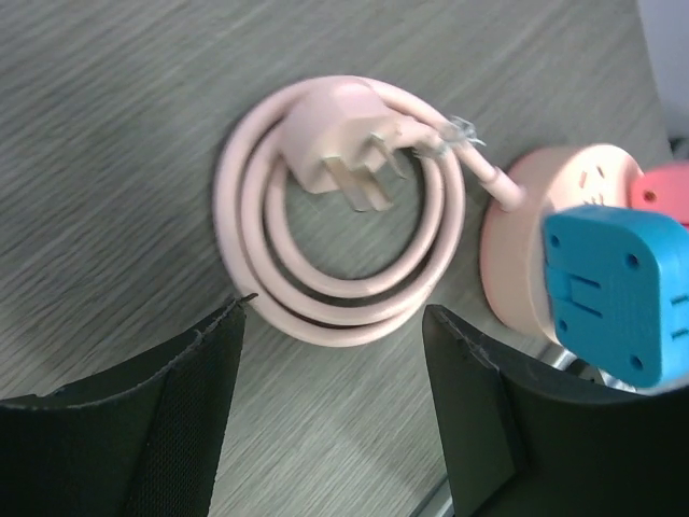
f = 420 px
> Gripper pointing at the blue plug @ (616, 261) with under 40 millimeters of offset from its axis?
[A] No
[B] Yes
A
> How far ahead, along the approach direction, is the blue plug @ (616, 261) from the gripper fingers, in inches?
0.6 inches.
